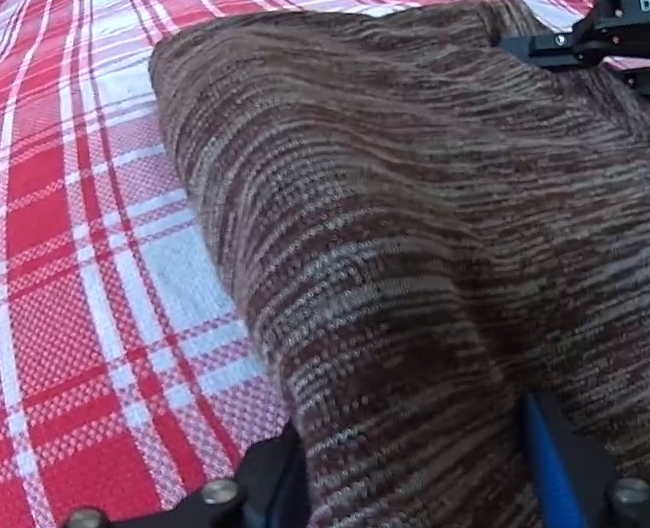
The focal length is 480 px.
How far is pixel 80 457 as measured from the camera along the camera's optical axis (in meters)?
0.118

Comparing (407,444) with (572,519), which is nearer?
(572,519)

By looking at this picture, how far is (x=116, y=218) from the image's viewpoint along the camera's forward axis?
0.592ft

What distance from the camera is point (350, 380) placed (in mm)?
92

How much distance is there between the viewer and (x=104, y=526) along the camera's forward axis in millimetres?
71

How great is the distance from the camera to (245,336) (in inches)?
5.65

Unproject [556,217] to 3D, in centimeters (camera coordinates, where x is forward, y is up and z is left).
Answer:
(12.0, 1.3, -6.3)

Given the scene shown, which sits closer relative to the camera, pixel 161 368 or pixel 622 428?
pixel 622 428

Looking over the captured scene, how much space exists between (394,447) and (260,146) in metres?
0.081

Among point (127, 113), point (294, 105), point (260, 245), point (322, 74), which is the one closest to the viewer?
point (260, 245)

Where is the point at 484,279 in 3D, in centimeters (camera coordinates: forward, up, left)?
(11.0, -0.4, -3.8)

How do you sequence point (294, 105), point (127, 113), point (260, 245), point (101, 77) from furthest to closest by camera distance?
point (101, 77) → point (127, 113) → point (294, 105) → point (260, 245)

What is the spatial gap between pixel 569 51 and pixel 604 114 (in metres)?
0.035

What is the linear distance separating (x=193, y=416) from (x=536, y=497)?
0.092 meters

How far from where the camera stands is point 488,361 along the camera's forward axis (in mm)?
102

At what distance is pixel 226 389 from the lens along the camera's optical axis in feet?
0.434

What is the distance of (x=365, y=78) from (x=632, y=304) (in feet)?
0.372

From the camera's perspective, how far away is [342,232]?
0.102 metres

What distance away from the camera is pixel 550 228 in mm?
118

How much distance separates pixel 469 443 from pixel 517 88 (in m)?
0.136

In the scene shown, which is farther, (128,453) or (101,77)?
(101,77)

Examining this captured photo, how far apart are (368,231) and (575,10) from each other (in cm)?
38.6

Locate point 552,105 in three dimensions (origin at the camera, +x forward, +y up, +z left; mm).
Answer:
(158, 61, -83)
